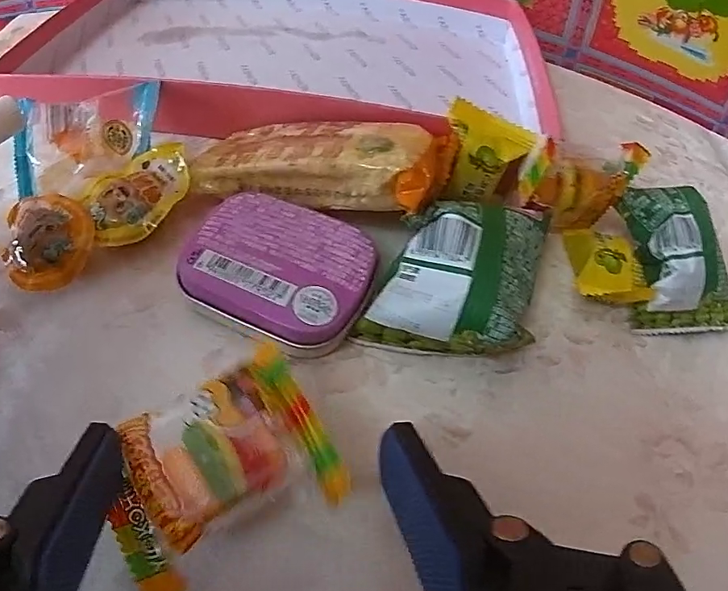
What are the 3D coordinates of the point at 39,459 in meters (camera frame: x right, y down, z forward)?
(-0.091, 0.048, 0.115)

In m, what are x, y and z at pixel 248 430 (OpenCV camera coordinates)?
(-0.026, 0.032, 0.112)

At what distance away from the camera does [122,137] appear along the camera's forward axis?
174mm

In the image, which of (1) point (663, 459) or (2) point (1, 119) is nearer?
(2) point (1, 119)

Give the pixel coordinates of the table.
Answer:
(602, 447)

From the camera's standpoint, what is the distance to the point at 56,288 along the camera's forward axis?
144 millimetres

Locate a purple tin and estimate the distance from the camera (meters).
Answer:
[276, 268], 0.144 meters

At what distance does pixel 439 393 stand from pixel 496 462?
27mm

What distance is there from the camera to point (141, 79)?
177mm

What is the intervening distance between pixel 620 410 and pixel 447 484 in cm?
9.3

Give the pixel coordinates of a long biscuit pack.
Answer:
(318, 164)

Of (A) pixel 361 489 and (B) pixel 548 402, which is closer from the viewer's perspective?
(A) pixel 361 489

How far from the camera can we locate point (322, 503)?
0.405ft

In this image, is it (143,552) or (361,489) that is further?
(361,489)

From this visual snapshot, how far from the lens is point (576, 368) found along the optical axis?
0.158m

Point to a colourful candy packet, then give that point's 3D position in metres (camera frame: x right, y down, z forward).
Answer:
(228, 472), at (-0.030, 0.041, 0.106)

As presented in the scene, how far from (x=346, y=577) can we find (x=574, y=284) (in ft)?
0.432

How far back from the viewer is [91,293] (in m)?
0.150

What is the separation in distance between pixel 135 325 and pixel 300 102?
0.104 metres

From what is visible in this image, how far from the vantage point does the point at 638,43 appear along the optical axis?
27.7 centimetres

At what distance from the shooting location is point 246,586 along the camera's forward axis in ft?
0.352
